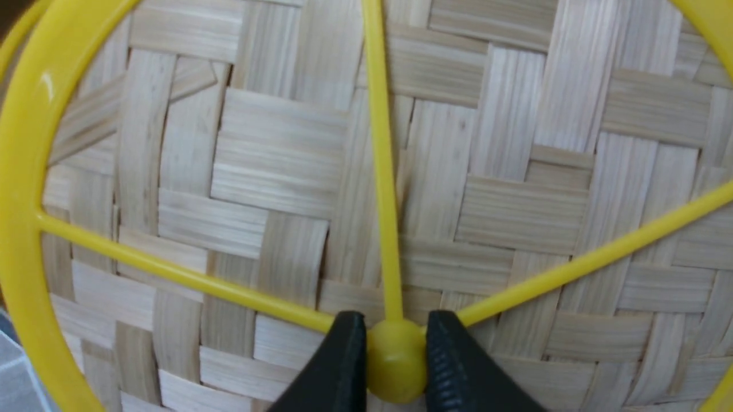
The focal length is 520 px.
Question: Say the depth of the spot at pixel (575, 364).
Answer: 11.8 cm

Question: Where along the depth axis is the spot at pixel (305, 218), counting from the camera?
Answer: 11.2 cm

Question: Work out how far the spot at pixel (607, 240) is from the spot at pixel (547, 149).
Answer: 2.4 cm

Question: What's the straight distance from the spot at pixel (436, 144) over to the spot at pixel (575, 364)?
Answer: 5.9 cm

